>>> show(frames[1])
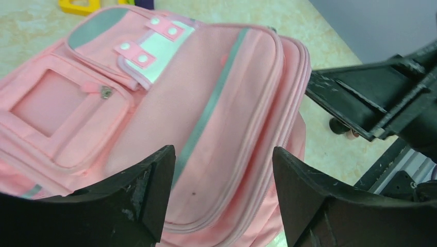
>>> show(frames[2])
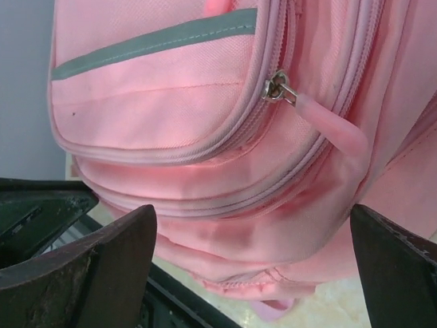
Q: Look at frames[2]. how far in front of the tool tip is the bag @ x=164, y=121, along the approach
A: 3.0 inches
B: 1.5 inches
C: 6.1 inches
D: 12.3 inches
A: B
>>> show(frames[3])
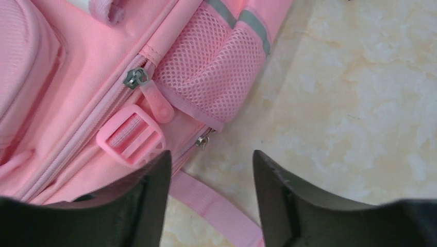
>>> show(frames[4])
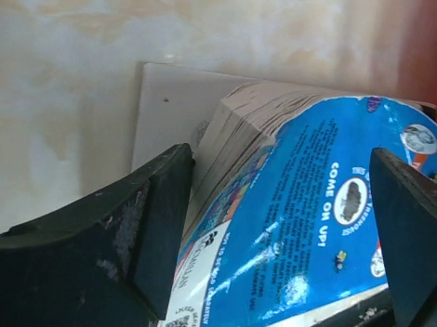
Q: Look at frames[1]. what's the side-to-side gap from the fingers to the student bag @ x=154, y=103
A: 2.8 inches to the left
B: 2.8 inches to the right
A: A
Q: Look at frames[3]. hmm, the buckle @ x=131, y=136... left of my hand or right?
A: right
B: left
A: B
